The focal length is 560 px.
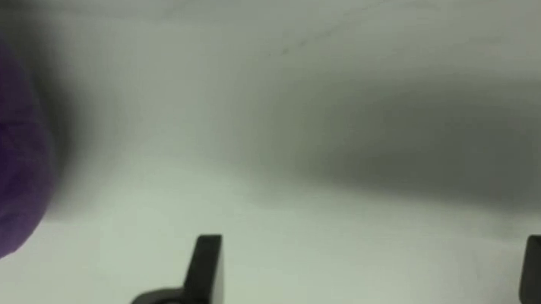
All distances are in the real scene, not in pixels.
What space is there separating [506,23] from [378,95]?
4.3 centimetres

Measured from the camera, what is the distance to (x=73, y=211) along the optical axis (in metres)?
0.219

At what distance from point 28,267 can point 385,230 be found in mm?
148

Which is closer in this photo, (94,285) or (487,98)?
(487,98)

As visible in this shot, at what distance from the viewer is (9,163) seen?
0.172 meters

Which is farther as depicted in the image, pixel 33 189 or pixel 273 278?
pixel 273 278

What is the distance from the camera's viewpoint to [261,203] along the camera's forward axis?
201mm

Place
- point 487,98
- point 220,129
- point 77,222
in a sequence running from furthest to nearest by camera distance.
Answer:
point 77,222
point 220,129
point 487,98

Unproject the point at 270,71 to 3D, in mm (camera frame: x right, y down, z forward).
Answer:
(0, -27, 190)

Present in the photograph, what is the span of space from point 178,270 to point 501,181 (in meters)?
0.121

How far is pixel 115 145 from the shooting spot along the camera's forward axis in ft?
0.685

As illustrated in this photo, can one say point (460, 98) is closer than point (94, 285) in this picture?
Yes

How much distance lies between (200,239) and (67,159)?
0.091m

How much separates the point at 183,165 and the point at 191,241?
0.030 metres

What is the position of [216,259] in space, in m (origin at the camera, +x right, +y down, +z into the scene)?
(-0.014, 0.027, 0.138)

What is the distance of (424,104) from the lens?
7.15 inches

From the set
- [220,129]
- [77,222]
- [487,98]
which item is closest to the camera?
[487,98]

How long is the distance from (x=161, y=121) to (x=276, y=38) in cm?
5.2

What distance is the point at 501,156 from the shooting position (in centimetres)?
18.0

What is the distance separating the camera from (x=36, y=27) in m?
0.204

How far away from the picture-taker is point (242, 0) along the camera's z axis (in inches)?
7.34

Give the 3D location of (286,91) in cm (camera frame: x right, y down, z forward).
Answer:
(0.5, -2.0, 19.0)

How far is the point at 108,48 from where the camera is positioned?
20.0cm
